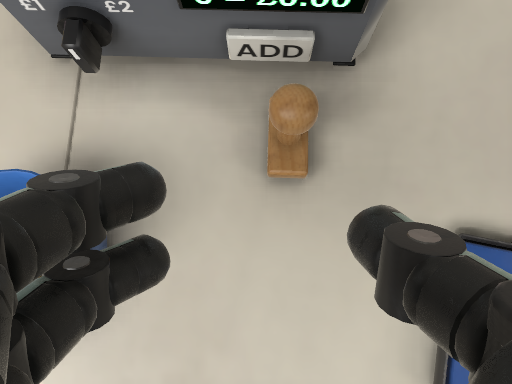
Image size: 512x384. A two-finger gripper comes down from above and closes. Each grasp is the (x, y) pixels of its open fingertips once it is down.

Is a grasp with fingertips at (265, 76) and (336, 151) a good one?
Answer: Yes

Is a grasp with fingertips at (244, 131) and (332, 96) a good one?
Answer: Yes

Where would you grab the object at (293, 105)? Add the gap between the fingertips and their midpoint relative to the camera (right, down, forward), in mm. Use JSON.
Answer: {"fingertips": [[253, 112], [329, 127]], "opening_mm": 52, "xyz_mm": [24, -48, 262]}

